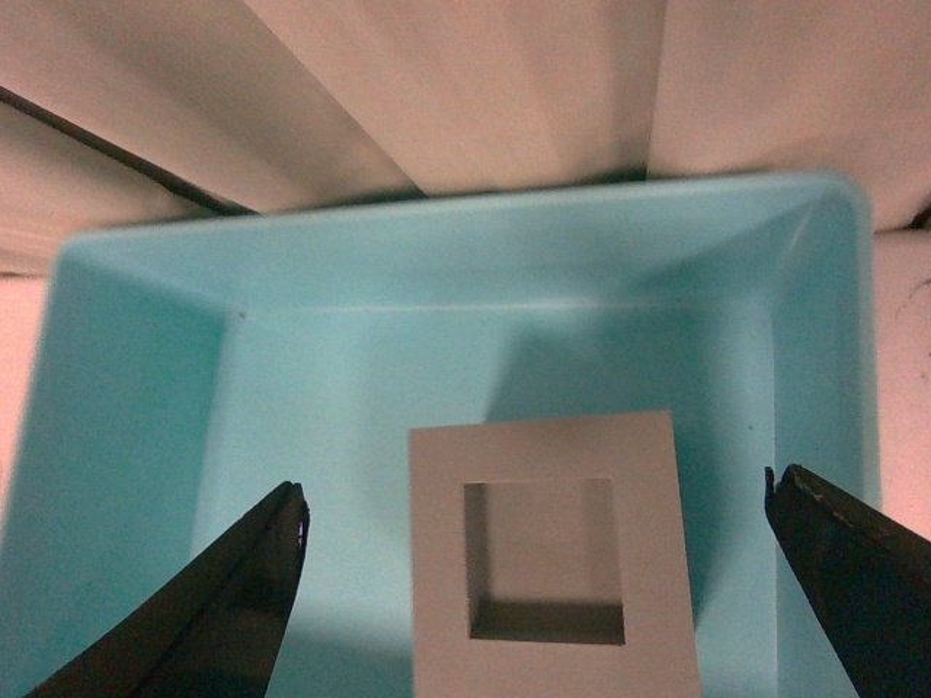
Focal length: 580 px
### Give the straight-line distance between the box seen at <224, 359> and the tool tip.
287 mm

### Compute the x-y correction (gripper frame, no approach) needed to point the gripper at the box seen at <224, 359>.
left by 153 mm, down by 104 mm

